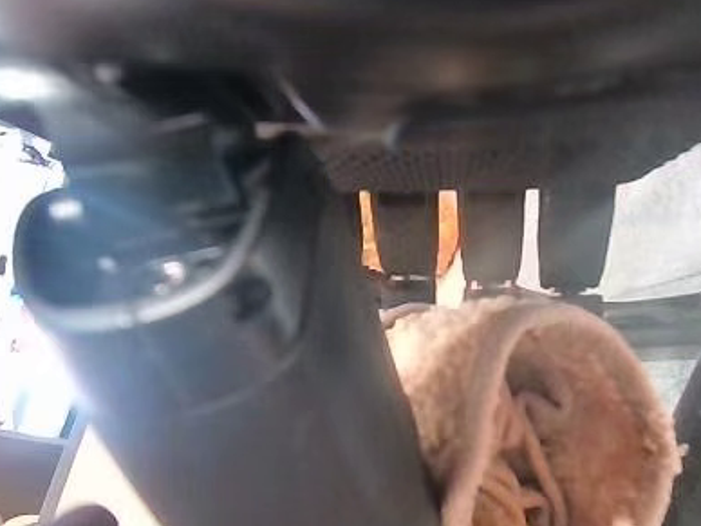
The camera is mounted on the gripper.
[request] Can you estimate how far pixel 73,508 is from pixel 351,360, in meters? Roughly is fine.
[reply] Approximately 0.15 m.
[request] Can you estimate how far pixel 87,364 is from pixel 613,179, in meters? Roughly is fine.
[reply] Approximately 0.07 m.
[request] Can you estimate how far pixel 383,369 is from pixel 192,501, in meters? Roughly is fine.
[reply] Approximately 0.03 m.
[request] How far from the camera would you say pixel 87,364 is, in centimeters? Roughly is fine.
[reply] Approximately 6 cm.
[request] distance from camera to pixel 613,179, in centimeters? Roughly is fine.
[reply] I'd say 7 cm.
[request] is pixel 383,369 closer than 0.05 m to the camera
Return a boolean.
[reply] False
